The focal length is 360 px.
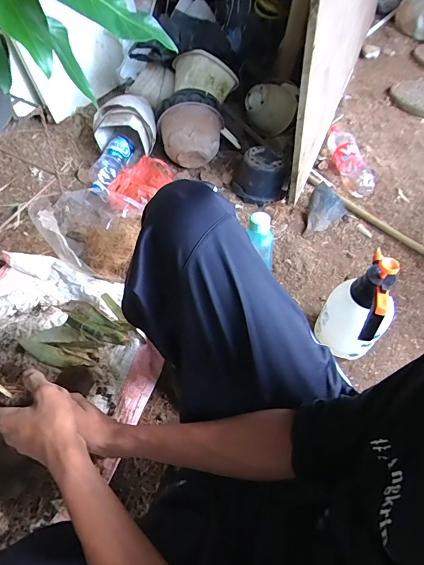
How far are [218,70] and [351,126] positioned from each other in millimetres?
589

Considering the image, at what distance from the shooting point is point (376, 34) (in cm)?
197.6

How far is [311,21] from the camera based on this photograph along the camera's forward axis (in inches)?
29.33

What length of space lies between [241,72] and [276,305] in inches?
50.85

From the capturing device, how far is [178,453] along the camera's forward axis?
0.444 meters

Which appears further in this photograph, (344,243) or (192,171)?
(192,171)

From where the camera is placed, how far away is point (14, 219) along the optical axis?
1058 millimetres

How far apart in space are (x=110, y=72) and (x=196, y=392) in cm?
138.6

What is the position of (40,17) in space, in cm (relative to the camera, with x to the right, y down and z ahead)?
(-24.2, -37.5, 51.1)

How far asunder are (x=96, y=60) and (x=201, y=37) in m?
0.434

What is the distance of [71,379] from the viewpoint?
0.743 m

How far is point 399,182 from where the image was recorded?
1.262 meters

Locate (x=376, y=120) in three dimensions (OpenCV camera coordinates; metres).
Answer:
(0.666, -0.656, 1.456)

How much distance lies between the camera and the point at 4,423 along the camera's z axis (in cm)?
39.2

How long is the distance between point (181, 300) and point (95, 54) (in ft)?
4.375

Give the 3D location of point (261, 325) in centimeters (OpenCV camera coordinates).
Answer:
(5.8, 5.1, 42.3)

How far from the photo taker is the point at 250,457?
42.2 centimetres

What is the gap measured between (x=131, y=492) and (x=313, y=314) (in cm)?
58.3

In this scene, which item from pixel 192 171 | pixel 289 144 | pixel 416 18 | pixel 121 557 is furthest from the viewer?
pixel 416 18

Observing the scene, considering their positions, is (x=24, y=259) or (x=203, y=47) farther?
(x=203, y=47)

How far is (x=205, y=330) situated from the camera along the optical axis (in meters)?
0.433

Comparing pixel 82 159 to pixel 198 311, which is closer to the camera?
pixel 198 311

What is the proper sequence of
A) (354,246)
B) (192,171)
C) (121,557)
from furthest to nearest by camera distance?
(192,171)
(354,246)
(121,557)
